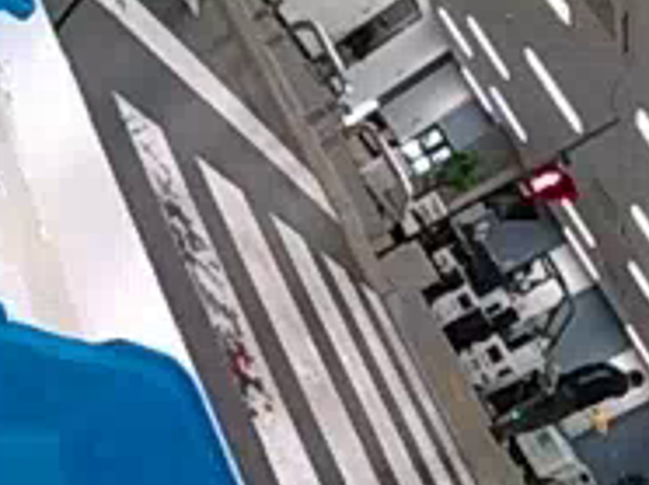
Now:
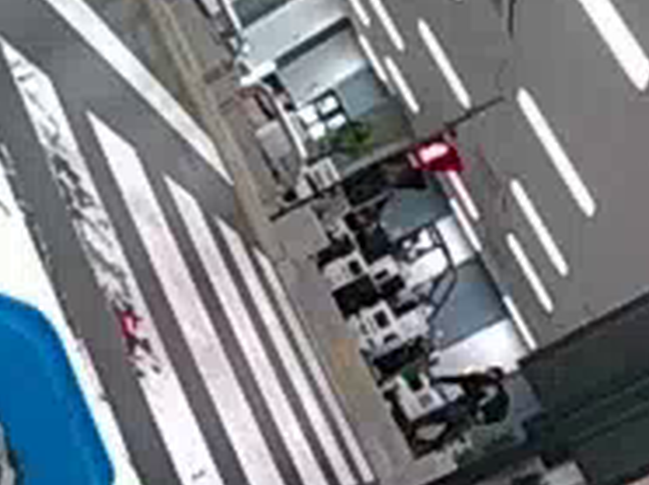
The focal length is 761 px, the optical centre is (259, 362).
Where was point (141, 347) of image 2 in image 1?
[253, 386]
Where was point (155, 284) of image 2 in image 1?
[266, 323]
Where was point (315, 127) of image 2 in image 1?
[420, 161]
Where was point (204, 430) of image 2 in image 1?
[317, 470]
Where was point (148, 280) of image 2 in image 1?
[259, 320]
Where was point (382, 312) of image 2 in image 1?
[494, 346]
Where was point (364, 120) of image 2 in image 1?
[470, 152]
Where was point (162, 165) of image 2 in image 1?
[269, 206]
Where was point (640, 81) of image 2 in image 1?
out of view
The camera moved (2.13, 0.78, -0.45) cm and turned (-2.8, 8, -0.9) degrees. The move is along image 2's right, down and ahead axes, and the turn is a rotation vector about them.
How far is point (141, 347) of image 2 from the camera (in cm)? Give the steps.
In image 1: (253, 386)
Lens distortion: small
Corrected for the turn = (253, 386) rotated by (2.8, -8, 0.9) degrees = (146, 348)
Disparity in x = 146 - 141 = 5 px, too small to triangulate
Estimated depth: about 302.7 cm
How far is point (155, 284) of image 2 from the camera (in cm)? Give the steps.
In image 1: (266, 323)
Lens distortion: small
Corrected for the turn = (266, 323) rotated by (2.8, -8, 0.9) degrees = (160, 284)
Disparity in x = 160 - 155 = 5 px, too small to triangulate
Estimated depth: about 358.8 cm
